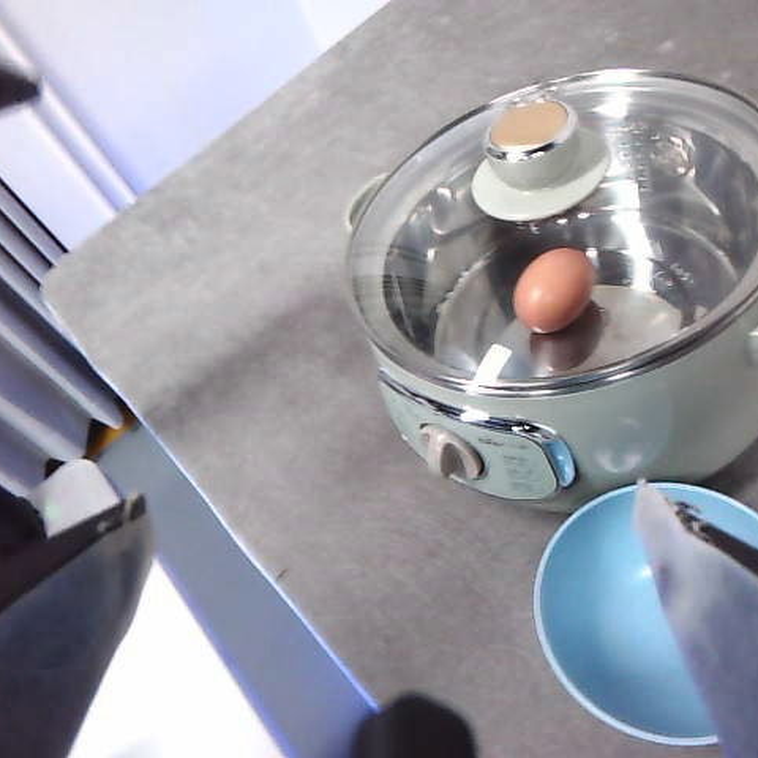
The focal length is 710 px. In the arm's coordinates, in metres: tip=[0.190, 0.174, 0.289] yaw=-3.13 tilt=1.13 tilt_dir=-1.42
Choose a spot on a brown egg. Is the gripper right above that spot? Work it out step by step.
Brown egg: pixel (555, 289)
Going straight down, the gripper lands: below the image
Gap right in the image ≈ 0.041 m
Gap up in the image ≈ 0.252 m
Image right, in the arm's axes = (cos(yaw), sin(yaw)) = (cos(-3.13), sin(-3.13)) = (-1.000, -0.012)
Image up, in the arm's axes = (-sin(yaw), cos(yaw)) = (0.012, -1.000)
Move = gap right × image right + gap up × image up = 0.041 × (-1.000, -0.012) + 0.252 × (0.012, -1.000) = (-0.038, -0.252) m
Goal = tip + move = (0.190, 0.174) + (-0.038, -0.252) = (0.152, -0.078) m
Length of the move = √((-0.038)² + (-0.252)²) = 0.255 m
Lined up (within 0.02 m)? 0.255 ≥ 0.02, so no
